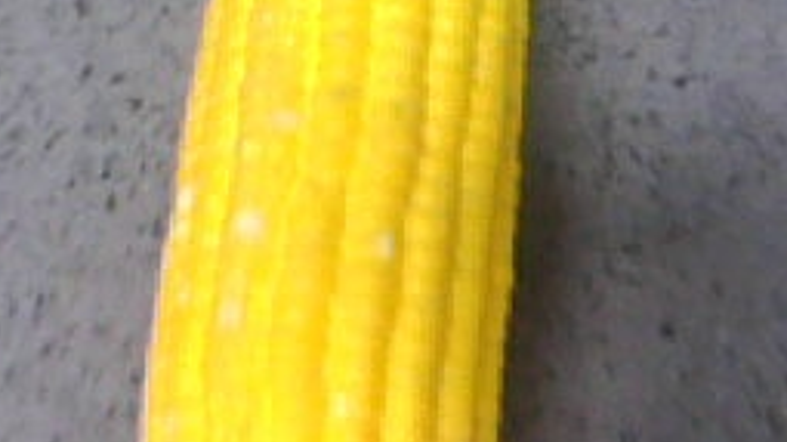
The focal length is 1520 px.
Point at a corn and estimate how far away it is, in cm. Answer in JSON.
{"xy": [341, 245], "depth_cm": 20.5}
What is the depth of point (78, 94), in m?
0.253
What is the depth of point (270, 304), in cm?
20.4
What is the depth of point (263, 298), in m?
0.205
